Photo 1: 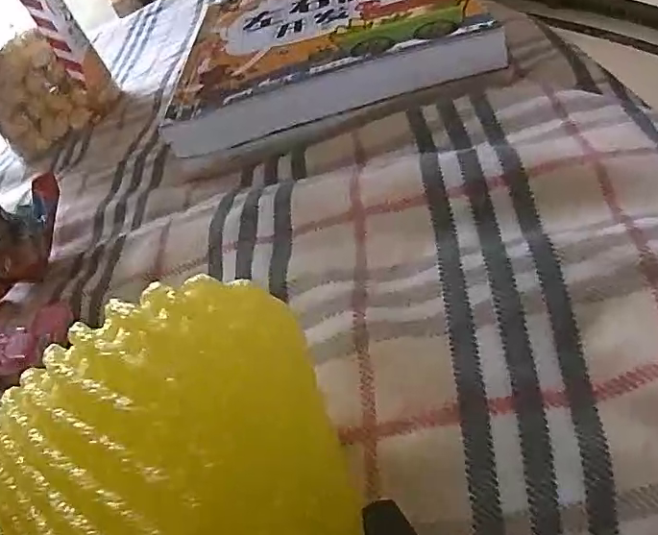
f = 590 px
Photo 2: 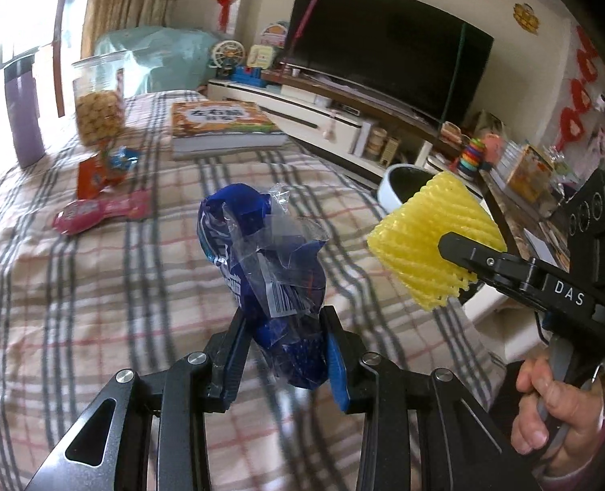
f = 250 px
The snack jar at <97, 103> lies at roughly twenty-three centimetres from the camera.
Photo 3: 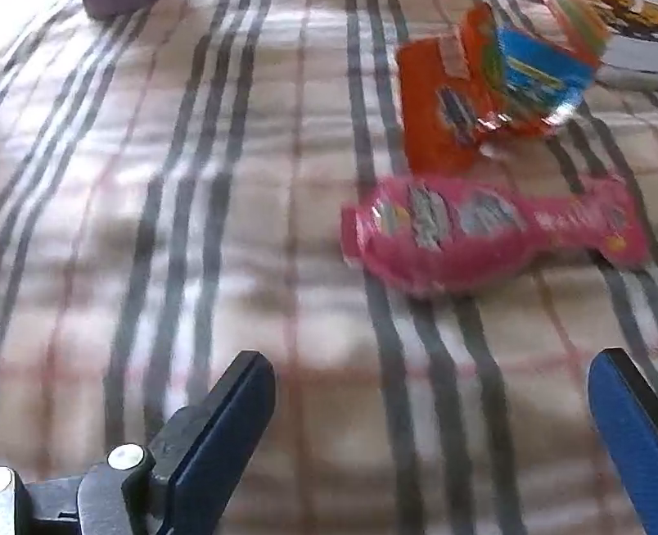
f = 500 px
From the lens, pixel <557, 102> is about seventeen centimetres away.
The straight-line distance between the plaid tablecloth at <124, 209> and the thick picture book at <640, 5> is twenty-nine centimetres.
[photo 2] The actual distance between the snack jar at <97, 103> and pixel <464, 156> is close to one hundred forty-nine centimetres.
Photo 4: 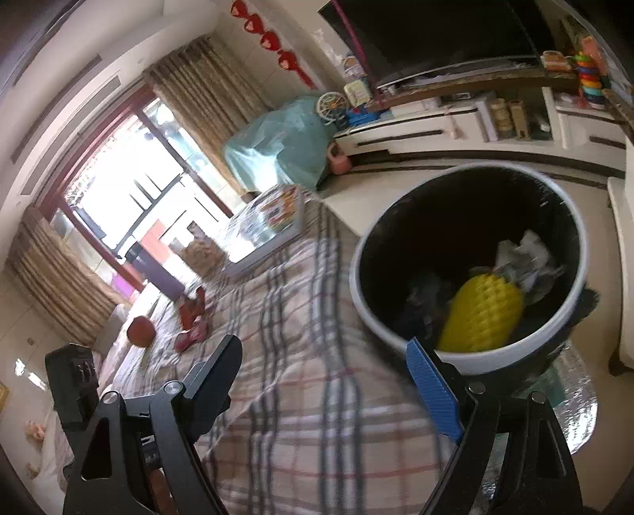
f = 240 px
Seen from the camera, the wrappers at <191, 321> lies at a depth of thirty-nine centimetres.
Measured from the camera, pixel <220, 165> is two hundred twenty-three centimetres away.
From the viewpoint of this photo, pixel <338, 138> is one hundred sixty-eight centimetres away.
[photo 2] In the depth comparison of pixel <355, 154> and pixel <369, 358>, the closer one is pixel <369, 358>.
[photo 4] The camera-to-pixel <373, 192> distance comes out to one hundred forty-two centimetres.
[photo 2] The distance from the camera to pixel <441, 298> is fourteen centimetres.
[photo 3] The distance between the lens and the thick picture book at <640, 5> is twenty-three centimetres.
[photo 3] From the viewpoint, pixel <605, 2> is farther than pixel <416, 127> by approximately five centimetres.
